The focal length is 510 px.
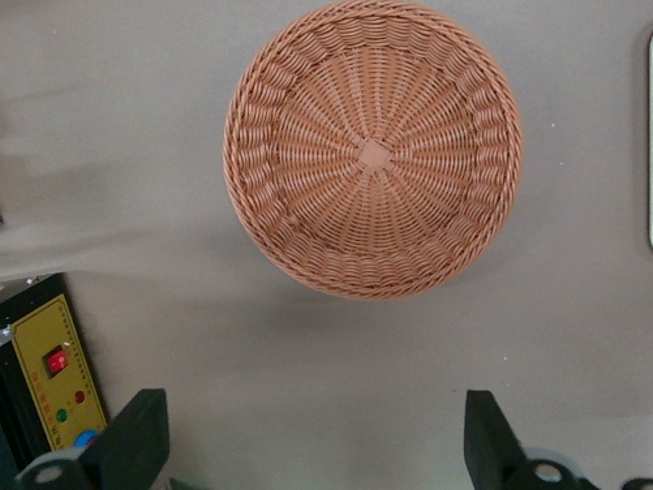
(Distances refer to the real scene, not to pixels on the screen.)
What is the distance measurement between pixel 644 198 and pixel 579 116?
120mm

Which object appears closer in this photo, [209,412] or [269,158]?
[269,158]

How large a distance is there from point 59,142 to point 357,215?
0.336m

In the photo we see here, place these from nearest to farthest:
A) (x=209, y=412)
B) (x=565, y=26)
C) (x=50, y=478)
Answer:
(x=50, y=478) → (x=565, y=26) → (x=209, y=412)

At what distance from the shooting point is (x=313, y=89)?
0.519 m

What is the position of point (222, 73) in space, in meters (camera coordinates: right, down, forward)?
(-0.109, -0.180, 0.535)

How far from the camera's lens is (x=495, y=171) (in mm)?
499

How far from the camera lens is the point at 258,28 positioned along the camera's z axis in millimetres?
520

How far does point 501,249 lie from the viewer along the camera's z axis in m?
0.561

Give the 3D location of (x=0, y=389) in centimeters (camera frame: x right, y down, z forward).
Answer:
(-30.9, 13.7, 50.1)

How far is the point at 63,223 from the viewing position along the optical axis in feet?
1.936

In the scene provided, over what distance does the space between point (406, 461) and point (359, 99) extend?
0.448 metres

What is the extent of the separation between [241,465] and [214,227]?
1.027 feet

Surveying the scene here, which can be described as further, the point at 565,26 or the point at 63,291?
the point at 63,291

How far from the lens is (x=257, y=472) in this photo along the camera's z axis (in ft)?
2.161

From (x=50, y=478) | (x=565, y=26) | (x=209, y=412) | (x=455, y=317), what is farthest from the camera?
(x=209, y=412)

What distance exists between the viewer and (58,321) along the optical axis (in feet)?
1.893

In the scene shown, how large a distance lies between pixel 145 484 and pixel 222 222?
453mm

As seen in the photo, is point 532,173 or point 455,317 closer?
point 532,173

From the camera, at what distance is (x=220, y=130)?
1.806 ft

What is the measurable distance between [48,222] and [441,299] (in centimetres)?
45.6

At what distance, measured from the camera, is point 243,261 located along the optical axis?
58.7 centimetres

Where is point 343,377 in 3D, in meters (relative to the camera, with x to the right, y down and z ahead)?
(0.021, 0.160, 0.616)
